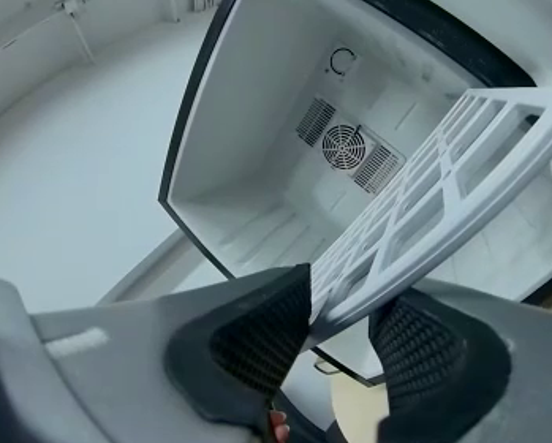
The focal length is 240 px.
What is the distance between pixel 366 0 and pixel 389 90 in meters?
0.26

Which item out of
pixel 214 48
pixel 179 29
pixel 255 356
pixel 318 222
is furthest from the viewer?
pixel 179 29

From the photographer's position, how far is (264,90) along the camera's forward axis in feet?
1.08

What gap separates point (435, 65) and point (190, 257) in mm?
1148

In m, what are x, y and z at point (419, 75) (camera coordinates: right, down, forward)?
(0.192, -0.195, 0.243)

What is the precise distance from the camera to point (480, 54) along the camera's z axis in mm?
68

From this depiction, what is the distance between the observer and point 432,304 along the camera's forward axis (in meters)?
0.07

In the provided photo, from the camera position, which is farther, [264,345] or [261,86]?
[261,86]

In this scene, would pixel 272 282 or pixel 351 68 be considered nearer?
pixel 272 282

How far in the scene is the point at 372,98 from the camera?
32.5cm

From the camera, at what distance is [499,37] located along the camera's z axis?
5.0cm

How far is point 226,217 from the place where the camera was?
42.3cm

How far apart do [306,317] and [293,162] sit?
38.5 cm

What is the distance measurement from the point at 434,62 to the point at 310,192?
14.24 inches

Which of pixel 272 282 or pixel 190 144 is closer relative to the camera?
pixel 272 282

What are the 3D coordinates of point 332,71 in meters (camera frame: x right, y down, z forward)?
(0.086, -0.247, 0.337)

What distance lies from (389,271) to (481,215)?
39mm

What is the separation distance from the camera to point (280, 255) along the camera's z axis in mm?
422

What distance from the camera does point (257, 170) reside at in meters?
0.52

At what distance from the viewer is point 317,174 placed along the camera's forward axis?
0.45 m

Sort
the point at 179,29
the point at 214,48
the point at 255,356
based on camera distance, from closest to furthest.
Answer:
the point at 255,356 < the point at 214,48 < the point at 179,29

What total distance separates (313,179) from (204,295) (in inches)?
15.63

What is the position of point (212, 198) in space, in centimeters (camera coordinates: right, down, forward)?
(-11.2, -3.8, 43.3)
